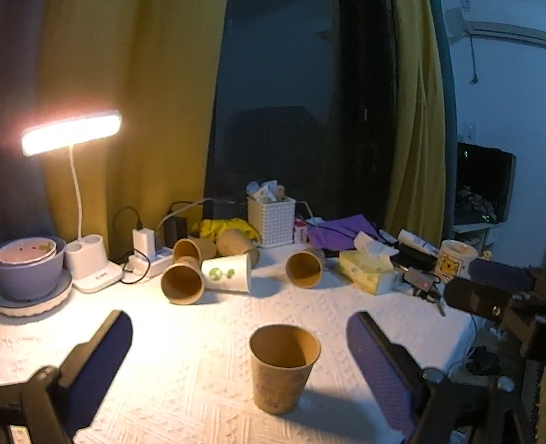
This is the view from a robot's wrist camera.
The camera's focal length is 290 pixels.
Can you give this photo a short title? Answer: Gripper at a Lamplit Table
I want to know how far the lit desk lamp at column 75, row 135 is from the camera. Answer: 32.4 cm
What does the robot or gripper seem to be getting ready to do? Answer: Pick up a cup
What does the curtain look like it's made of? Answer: It looks like it's made of fabric.
